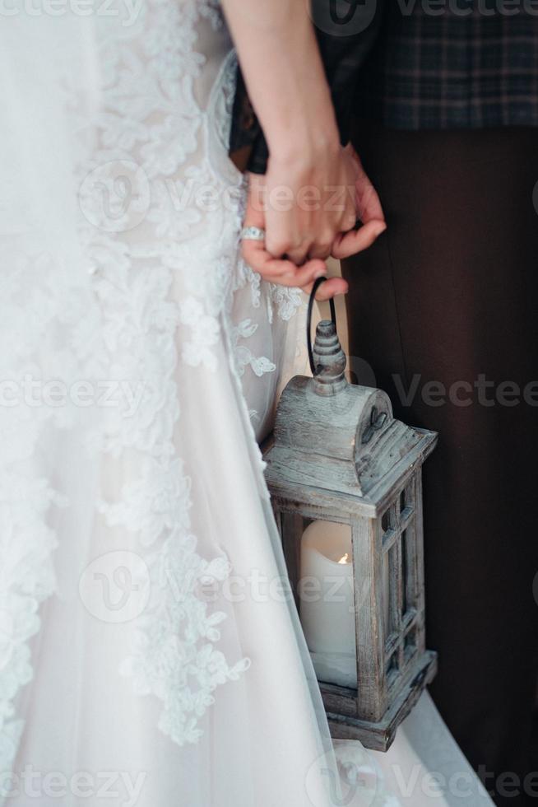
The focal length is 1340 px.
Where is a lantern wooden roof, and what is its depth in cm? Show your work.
Location: (340, 437)
Edge pixels: (298, 376), (385, 505)
Apparent span = √((385 - 298)² + (505 - 376)²) = 156 px
Physical span ≈ 12.1 cm
Depth = focal length · physical span / apparent span = 1340 · 12.1 / 156 = 103.9 cm
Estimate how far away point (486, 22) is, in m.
0.965
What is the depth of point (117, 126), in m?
0.903
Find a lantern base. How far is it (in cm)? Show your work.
Location: (391, 716)
Edge pixels: (333, 739), (436, 672)
Apparent span = √((436 - 333)² + (739 - 672)²) = 123 px
Physical span ≈ 10.1 cm
Depth = focal length · physical span / apparent span = 1340 · 10.1 / 123 = 110.0 cm
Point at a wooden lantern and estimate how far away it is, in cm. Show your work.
Location: (383, 529)
Edge pixels: (321, 322), (387, 747)
Apparent span = √((387 - 321)² + (747 - 322)²) = 430 px
Physical span ≈ 34.0 cm
Depth = focal length · physical span / apparent span = 1340 · 34.0 / 430 = 106.0 cm
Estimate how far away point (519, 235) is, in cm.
104.4
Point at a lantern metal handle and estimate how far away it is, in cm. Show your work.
Location: (309, 319)
Edge pixels: (312, 374), (322, 277)
Apparent span = √((322 - 312)² + (374 - 277)²) = 98 px
Physical span ≈ 7.2 cm
Depth = focal length · physical span / apparent span = 1340 · 7.2 / 98 = 98.4 cm
